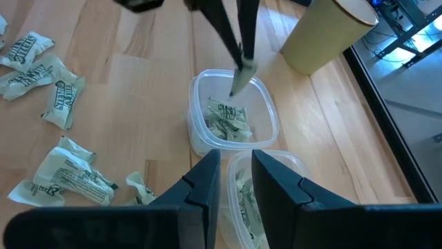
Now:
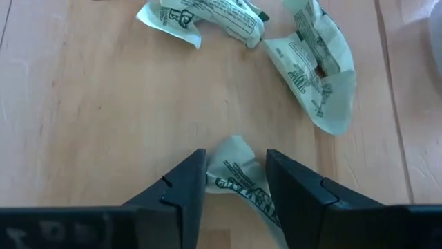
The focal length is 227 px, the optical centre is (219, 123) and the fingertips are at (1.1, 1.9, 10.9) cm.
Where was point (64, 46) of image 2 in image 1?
out of view
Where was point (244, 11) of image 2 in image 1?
[98, 187]
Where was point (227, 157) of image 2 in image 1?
out of view
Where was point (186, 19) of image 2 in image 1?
[53, 190]
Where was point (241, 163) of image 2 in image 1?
out of view
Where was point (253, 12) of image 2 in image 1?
[106, 186]
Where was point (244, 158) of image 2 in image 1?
out of view
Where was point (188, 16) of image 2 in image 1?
[55, 188]
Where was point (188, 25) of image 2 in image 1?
[55, 193]
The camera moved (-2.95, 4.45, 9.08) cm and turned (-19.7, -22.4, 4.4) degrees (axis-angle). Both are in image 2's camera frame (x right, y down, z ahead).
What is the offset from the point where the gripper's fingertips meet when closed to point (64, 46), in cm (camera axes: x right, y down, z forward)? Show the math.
In image 1: out of view, so can't triangulate
Depth ≈ 12.0 cm
Right of the camera = (x − centre x) × depth / focal length = (64 − 219) × 12.0 / 227 = -8.2 cm
Down from the camera = (y − centre y) × depth / focal length = (46 − 123) × 12.0 / 227 = -4.1 cm
From the fingertips = (right, down, depth) − fingertips = (-8.2, -4.1, 12.0) − (1.1, 1.9, 10.9) = (-9.3, -6.0, 1.1) cm
Between the fingers? no
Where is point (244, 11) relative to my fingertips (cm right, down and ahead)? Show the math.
In image 1: (98, 187)
Lens distortion: small
Corrected for the turn = (98, 187) rotated by (19.7, 22.4, -4.4) degrees = (201, 109)
Disparity in y = 109 − 11 = 98 px
Pixels from centre = 109 − 123 = -14 px
Depth = (focal length × move down − pixels from centre × move ahead) / disparity = (227 × 4.45 − (-14) × 9.08) / 98 = (1010.15 − (-127.12)) / 98 = 1137.27 / 98 = 11.6 cm
Right of the camera = (x − centre x) × depth / focal length = (244 − 219) × 11.6 / 227 = 1.3 cm
Down from the camera = (y − centre y) × depth / focal length = (11 − 123) × 11.6 / 227 = -5.7 cm
From the fingertips = (right, down, depth) − fingertips = (1.3, -5.7, 11.6) − (1.1, 1.9, 10.9) = (0.2, -7.6, 0.7) cm
Between the fingers? no
